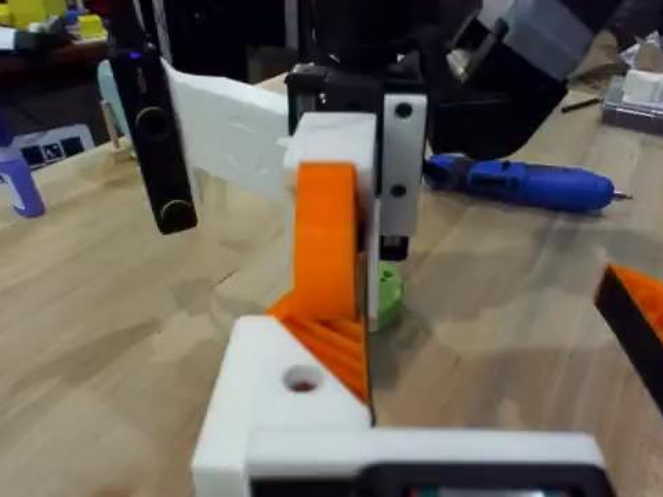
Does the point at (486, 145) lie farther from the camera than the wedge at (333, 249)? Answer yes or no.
Yes
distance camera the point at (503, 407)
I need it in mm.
340 mm
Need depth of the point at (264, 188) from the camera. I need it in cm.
28.3 cm
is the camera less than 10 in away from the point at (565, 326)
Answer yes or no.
No
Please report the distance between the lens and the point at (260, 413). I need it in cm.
10.5 cm
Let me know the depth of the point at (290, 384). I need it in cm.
11.7 cm
